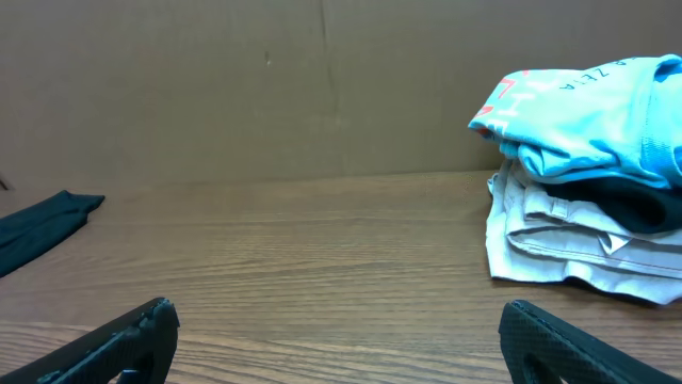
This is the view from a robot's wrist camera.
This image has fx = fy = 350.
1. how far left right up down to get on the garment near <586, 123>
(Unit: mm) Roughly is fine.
To face the garment near <586, 123> head-on, the hand should translate 216 millimeters to the right and 0 millimeters up.
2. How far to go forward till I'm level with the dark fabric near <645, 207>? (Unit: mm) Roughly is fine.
For the fingertips to be even with the dark fabric near <645, 207>, the arm must advance 171 millimeters.
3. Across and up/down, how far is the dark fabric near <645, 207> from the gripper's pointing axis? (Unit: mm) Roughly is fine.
The in-plane displacement from the gripper axis to the dark fabric near <645, 207> amounts to 242 millimeters to the right and 53 millimeters down.
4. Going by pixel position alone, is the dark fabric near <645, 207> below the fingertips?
No.
